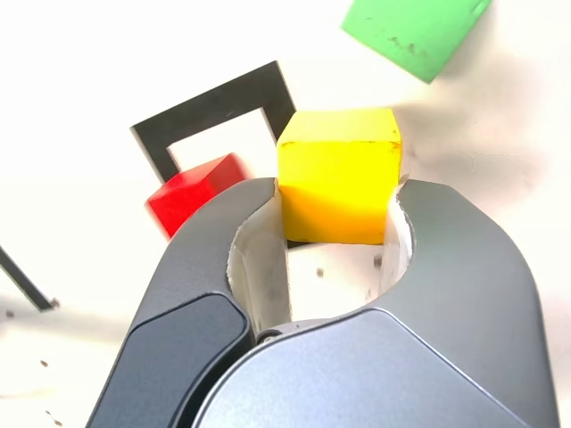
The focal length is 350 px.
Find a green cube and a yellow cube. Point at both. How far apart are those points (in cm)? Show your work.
Green cube: at (415, 31), depth ≈ 11.9 cm
Yellow cube: at (337, 183), depth ≈ 10.8 cm
Difference across the image ≈ 6.0 cm
Depth difference = 11.9 - 10.8 = 1.1 cm
Total distance = √(difference across the image² + depth difference²) = √(6.0² + 1.1²) = 6.1 cm
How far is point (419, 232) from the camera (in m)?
0.081
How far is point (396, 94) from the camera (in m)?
0.166
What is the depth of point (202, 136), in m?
0.198
